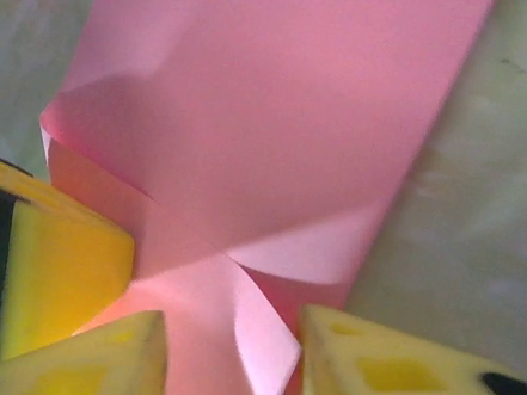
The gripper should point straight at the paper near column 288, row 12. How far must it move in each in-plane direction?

Aiming the tool tip at the paper near column 288, row 12 without moving forward requires 14mm right and 55mm up.

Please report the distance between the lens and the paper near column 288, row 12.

The paper near column 288, row 12 appears at a camera distance of 108mm.

